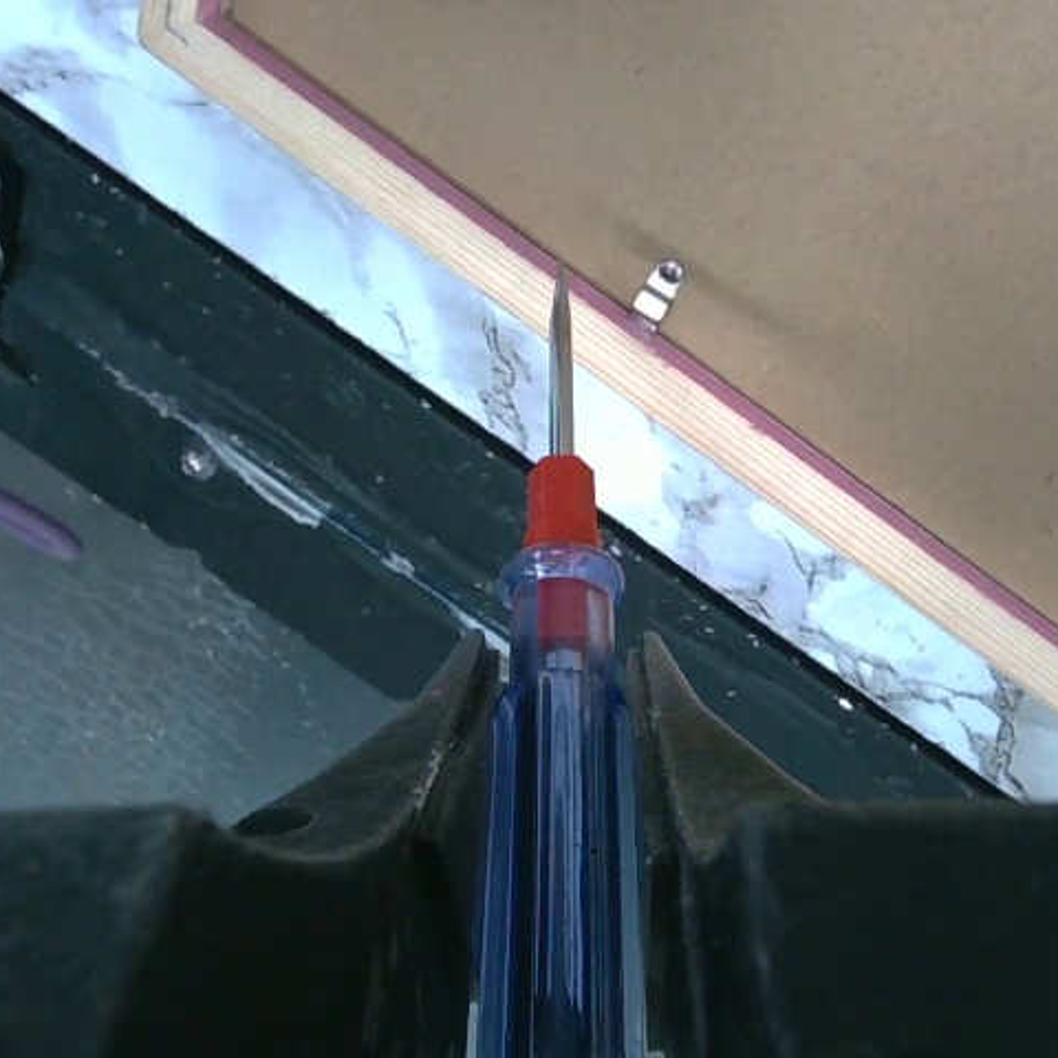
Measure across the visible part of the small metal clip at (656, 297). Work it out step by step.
Physical size ≈ 1.8 cm
Opposite edges: (640, 323), (678, 262)
Size in the image = √((678 - 640)² + (323 - 262)²) = 72 px
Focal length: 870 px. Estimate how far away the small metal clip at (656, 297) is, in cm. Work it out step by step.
Depth = focal length · physical size / size in the image = 870 · 1.8 / 72 = 21.8 cm
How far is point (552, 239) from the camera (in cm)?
21.7
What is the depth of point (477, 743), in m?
0.096
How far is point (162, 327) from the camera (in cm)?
28.7
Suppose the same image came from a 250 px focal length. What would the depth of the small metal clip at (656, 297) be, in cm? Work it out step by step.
Depth = focal length · physical size / size in the image = 250 · 1.8 / 72 = 6.2 cm
